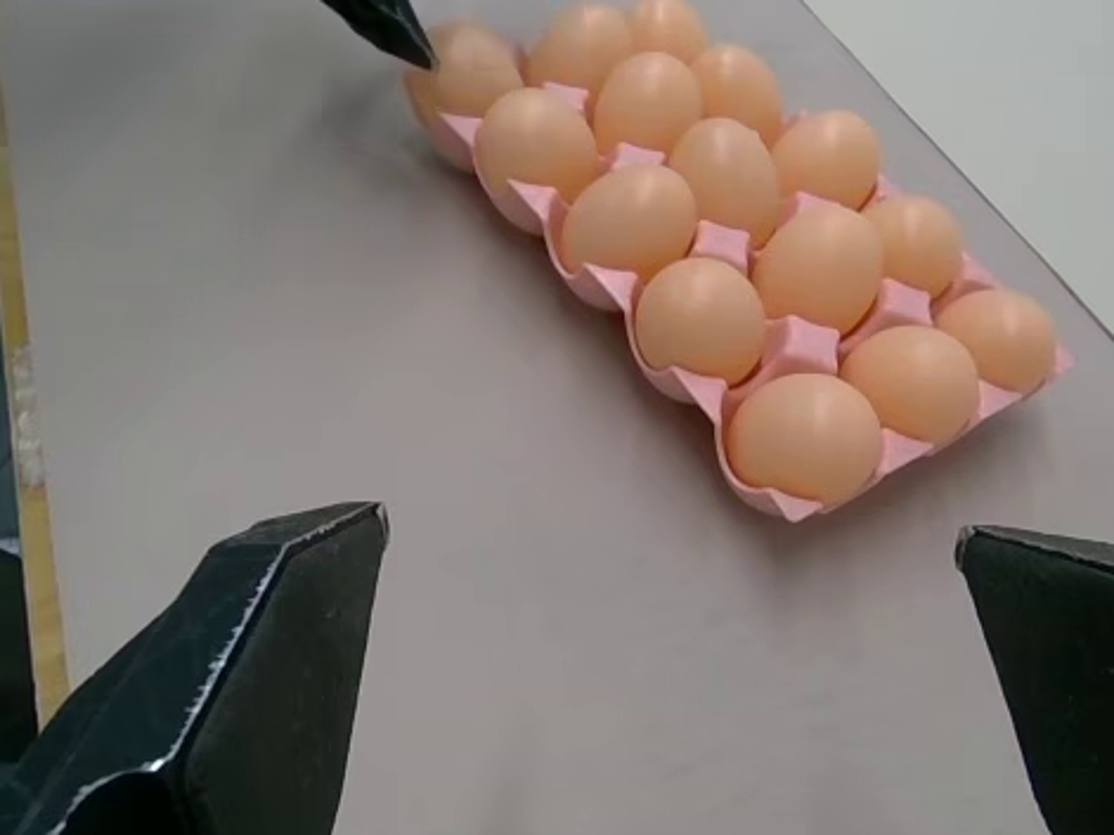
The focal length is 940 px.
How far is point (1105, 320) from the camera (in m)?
0.37
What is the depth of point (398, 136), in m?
0.36
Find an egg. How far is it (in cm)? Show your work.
Position in the image: (805, 434)
Opposite edges: (732, 416), (882, 453)
Size in the image = √((882 - 732)² + (453 - 416)²) = 154 px
True size ≈ 4.2 cm
Depth = focal length × true size / size in the image = 940 × 4.2 / 154 = 25.6 cm
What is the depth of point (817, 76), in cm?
45.7
